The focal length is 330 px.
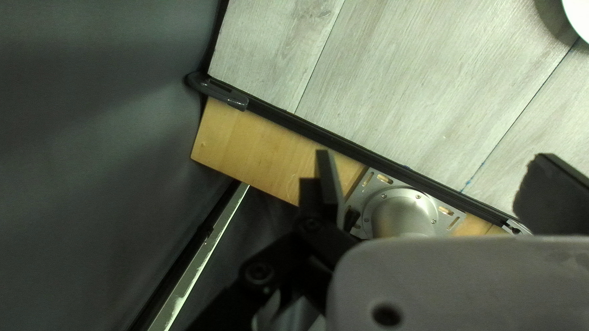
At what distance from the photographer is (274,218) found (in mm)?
713

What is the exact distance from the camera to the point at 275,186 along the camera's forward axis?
522mm

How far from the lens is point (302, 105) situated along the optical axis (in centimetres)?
53.4

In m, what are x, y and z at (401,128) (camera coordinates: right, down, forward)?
(0.175, -0.059, 0.524)

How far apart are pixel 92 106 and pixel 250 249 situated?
1.373 feet

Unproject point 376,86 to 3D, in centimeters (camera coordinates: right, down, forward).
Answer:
(13.0, -12.2, 50.5)

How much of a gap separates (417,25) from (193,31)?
0.305 meters

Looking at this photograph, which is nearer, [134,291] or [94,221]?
[94,221]

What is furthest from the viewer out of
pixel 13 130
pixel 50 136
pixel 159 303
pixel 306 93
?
pixel 306 93

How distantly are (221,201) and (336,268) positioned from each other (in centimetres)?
58.0

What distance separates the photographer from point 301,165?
20.69 inches

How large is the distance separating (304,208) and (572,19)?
50.1 cm

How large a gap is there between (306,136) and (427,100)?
19.2 centimetres

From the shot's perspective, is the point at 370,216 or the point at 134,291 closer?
the point at 134,291

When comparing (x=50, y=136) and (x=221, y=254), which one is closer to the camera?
(x=50, y=136)

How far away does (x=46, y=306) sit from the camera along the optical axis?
0.914 ft

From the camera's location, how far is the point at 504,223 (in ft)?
1.762

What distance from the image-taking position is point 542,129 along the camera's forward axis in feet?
1.616

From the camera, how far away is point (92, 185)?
0.296 metres

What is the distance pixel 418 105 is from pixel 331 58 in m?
0.152

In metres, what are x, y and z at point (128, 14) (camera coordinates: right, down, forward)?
(-0.139, -0.130, 0.282)

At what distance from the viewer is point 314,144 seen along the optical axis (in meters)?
0.519

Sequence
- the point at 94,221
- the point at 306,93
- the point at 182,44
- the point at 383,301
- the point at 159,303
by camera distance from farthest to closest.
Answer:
the point at 306,93
the point at 159,303
the point at 182,44
the point at 94,221
the point at 383,301
